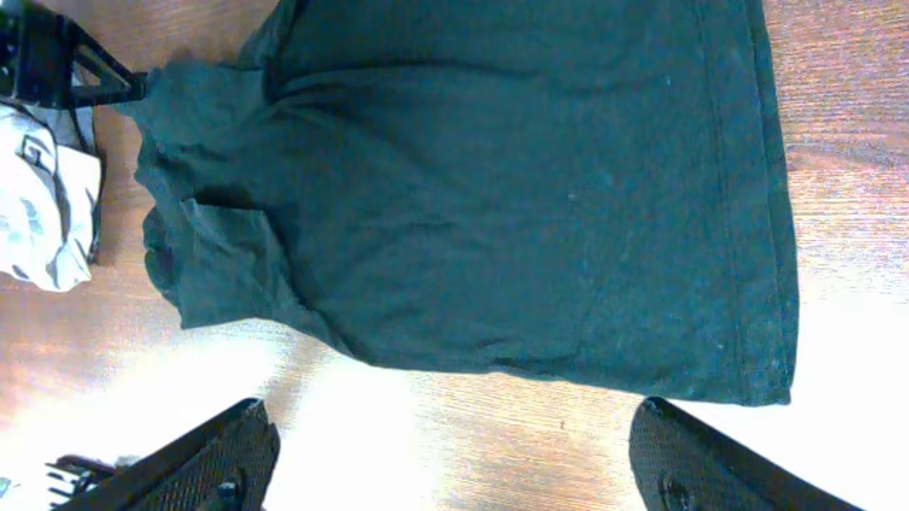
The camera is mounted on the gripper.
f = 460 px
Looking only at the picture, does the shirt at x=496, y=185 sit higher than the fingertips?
yes
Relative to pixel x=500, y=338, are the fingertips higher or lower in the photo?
lower
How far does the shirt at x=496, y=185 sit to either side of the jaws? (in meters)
right 0.031
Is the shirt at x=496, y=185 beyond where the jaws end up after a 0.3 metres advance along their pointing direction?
no
